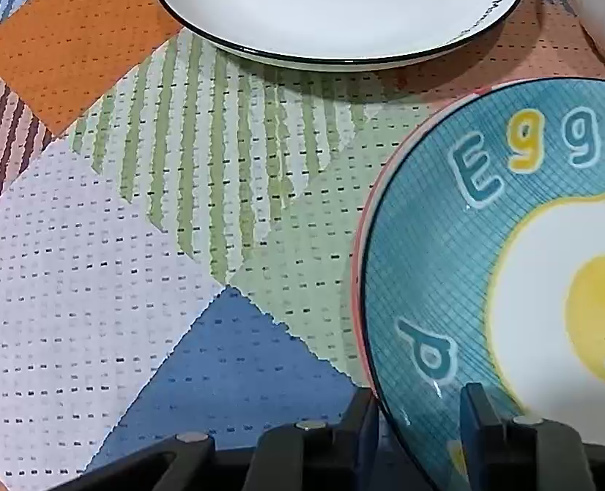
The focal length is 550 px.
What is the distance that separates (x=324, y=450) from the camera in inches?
3.93

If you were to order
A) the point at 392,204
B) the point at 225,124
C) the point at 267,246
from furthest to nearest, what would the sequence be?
1. the point at 225,124
2. the point at 267,246
3. the point at 392,204

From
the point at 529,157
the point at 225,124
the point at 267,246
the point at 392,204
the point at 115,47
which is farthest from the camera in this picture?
the point at 115,47

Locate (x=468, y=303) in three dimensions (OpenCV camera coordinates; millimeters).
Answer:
(55, 19, 175)

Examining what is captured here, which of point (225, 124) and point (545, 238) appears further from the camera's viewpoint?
point (225, 124)

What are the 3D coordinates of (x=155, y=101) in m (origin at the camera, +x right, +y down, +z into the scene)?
(-0.072, -0.069, 0.251)

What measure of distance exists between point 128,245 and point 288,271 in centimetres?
6.8

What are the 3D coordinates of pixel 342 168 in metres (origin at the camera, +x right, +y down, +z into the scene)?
(0.016, -0.033, 0.230)

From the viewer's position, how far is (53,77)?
26.3cm

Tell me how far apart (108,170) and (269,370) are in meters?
0.117

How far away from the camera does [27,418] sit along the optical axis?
18.7 centimetres

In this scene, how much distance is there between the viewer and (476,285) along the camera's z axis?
0.178 m

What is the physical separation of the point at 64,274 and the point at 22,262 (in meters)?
0.024

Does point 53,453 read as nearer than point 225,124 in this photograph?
Yes

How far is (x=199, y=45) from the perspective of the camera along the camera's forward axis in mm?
267

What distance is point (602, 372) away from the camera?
0.544ft

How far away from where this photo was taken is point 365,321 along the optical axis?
0.151m

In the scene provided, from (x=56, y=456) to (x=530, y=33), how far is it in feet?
1.002

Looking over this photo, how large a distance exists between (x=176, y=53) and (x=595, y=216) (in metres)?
0.213

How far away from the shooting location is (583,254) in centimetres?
18.7

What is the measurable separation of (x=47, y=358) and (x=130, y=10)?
0.196 meters

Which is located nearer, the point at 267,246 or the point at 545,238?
the point at 545,238

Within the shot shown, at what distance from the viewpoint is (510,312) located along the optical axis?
17.7cm
